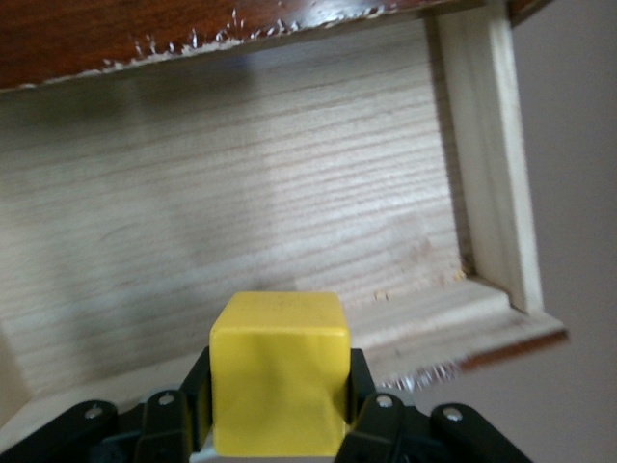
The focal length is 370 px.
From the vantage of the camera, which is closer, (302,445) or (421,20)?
(302,445)

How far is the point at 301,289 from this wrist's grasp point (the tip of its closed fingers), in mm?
79

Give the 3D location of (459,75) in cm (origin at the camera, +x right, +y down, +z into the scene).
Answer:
(8.7, -9.2, 21.7)

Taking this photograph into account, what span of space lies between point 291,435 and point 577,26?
30.8 cm

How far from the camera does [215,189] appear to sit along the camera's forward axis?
0.731 feet

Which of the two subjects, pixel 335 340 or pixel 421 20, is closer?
pixel 335 340

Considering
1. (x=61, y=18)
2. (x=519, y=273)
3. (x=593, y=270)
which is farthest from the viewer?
(x=593, y=270)

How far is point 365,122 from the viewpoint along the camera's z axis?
0.228 m

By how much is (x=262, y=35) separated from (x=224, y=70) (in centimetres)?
8.5

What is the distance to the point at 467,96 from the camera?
215 mm

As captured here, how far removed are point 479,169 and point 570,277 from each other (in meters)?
0.138

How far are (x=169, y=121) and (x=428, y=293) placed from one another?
19.1 cm

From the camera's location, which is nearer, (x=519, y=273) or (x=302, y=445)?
(x=302, y=445)

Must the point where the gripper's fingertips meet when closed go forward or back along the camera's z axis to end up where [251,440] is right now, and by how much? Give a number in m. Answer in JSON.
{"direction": "back", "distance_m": 0.030}

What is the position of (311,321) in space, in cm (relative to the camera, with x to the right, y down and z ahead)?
(0.0, 3.2, 13.7)

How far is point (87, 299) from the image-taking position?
22.3cm

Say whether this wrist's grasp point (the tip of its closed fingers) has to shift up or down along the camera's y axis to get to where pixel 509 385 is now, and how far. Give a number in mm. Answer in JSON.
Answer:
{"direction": "down", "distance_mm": 64}

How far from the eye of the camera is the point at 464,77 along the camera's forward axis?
0.213m

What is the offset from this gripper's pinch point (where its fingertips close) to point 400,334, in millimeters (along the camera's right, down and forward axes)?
(62, -2, 49)

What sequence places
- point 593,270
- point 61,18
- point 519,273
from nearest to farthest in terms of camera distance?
point 61,18 → point 519,273 → point 593,270

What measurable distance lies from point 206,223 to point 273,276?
2.05 inches

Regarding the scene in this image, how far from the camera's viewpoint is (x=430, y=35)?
22.5 cm

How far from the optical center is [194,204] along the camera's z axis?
22.2cm

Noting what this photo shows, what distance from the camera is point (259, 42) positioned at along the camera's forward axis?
144mm

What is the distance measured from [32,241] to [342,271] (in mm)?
185

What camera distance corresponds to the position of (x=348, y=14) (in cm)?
14.1

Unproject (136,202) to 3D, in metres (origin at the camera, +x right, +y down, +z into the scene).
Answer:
(-0.102, -0.018, 0.218)
